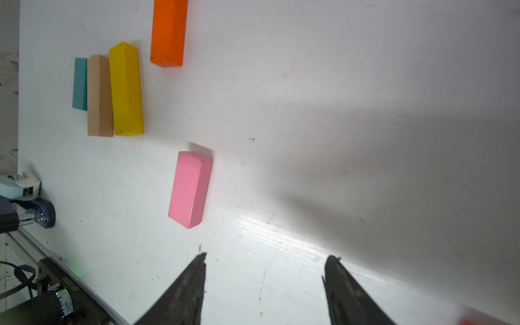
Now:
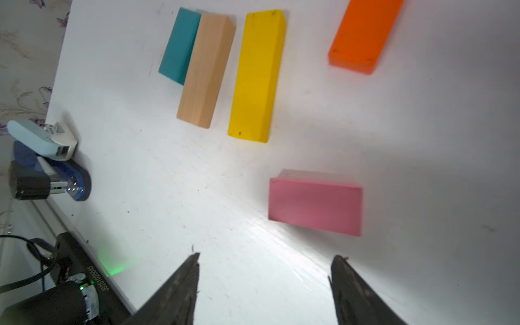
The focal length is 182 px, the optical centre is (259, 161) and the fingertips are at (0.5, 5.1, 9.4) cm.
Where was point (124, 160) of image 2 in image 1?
[71, 183]
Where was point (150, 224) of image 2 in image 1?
[95, 224]
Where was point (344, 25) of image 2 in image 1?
[153, 40]
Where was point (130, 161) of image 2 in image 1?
[74, 182]
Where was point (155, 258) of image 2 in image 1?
[103, 249]
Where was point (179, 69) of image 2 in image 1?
[82, 100]
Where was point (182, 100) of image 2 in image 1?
[89, 121]
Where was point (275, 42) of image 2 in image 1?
[126, 63]
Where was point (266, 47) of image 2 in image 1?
[122, 67]
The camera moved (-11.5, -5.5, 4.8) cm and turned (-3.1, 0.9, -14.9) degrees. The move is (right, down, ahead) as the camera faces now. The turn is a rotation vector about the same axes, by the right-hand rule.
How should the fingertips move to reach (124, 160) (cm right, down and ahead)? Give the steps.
In image 1: (71, 183)
Lens distortion: small
With the camera's turn undone = (71, 183) rotated by (3.1, -0.9, 14.9) degrees = (67, 123)
Shift in x = 67 − 124 = -57 px
Pixels from centre = 67 − 259 = -192 px
Depth = (focal length × move right − pixels from centre × move ahead) / shift = (182 × (-11.5) − (-192) × 4.8) / (-57) = (-2093 − (-921.6)) / (-57) = -1171.4 / (-57) = 20.6 cm
Right of the camera = (x − centre x) × depth / focal length = (124 − 259) × 20.6 / 182 = -15.3 cm
Down from the camera = (y − centre y) × depth / focal length = (160 − 161) × 20.6 / 182 = -0.1 cm
From the fingertips = (right, down, depth) − fingertips = (-15.3, -0.1, 20.6) − (0.5, 5.1, 9.4) = (-15.8, -5.2, 11.2) cm
Between the fingers? no
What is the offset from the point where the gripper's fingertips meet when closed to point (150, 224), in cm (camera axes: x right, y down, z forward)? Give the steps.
In image 1: (95, 224)
Lens distortion: small
With the camera's turn undone = (95, 224) rotated by (3.1, -0.9, 14.9) degrees = (82, 170)
Shift in x = 82 − 150 = -68 px
Pixels from centre = 82 − 259 = -177 px
Depth = (focal length × move right − pixels from centre × move ahead) / shift = (182 × (-11.5) − (-177) × 4.8) / (-68) = (-2093 − (-849.6)) / (-68) = -1243.4 / (-68) = 18.3 cm
Right of the camera ≈ -11.0 cm
Down from the camera ≈ 5.8 cm
From the fingertips = (right, down, depth) − fingertips = (-11.0, 5.8, 18.3) − (0.5, 5.1, 9.4) = (-11.5, 0.7, 8.9) cm
Between the fingers? no
